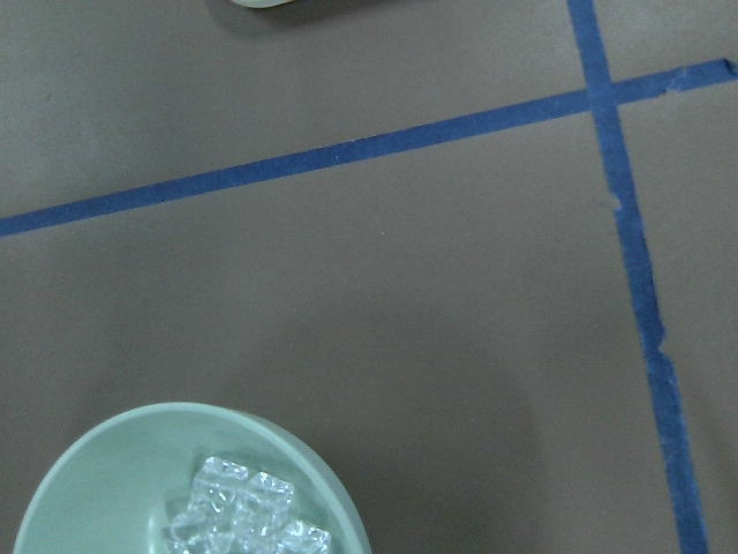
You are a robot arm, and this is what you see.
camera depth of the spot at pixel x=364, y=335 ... 23.1 cm
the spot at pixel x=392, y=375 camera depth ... 22.6 cm
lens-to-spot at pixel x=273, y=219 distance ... 24.6 cm
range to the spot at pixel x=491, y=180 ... 22.5 cm
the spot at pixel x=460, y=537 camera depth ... 21.3 cm
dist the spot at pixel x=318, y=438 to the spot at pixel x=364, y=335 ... 4.9 cm
